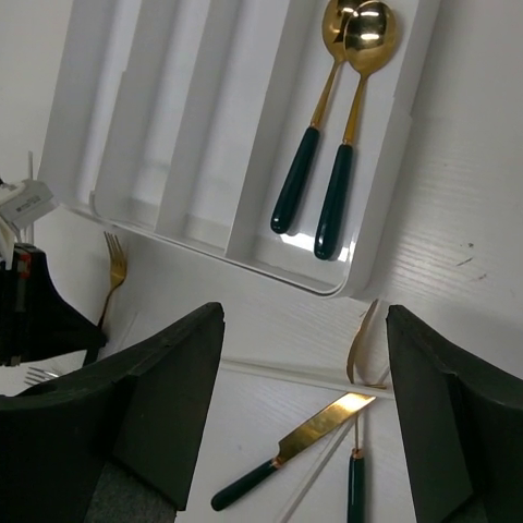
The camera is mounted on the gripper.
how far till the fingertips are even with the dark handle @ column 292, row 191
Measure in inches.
Around 6.5 inches to go.
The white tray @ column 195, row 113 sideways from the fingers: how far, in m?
Close to 0.103 meters left.
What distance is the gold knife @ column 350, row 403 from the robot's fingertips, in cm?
approx 17.8 centimeters
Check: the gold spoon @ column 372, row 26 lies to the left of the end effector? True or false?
False.
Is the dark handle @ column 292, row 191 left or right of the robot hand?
Looks like left.
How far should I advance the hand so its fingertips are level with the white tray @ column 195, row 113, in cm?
Roughly 24.9 centimeters.
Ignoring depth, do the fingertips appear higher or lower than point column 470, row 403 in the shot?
In the shot, the fingertips appear higher than point column 470, row 403.
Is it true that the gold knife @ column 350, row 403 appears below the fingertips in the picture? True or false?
True.
